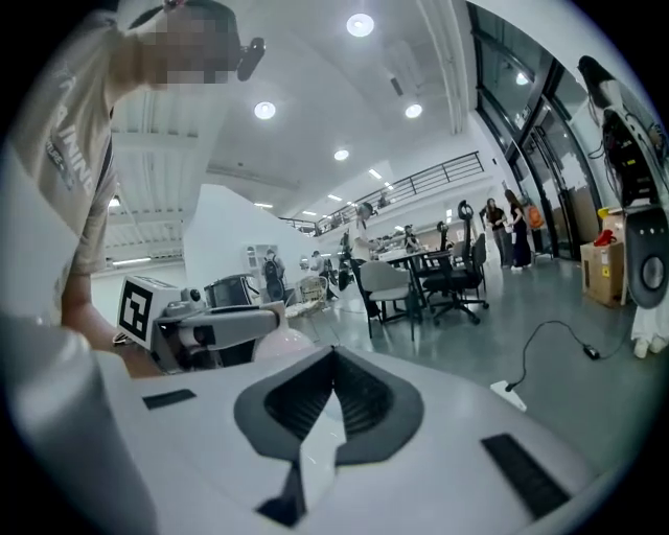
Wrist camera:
pixel column 411, row 347 distance from lens	1.18 metres
pixel column 251, row 142 distance from lens	3.85 metres
depth of pixel column 376, row 156	5.45 metres
distance from camera to pixel column 363, row 334	1.66 metres
pixel column 279, row 241 range from camera	4.30 metres
range pixel column 279, row 241 to pixel column 411, row 347	4.10 metres
pixel column 446, row 327 depth from viewpoint	1.28 metres
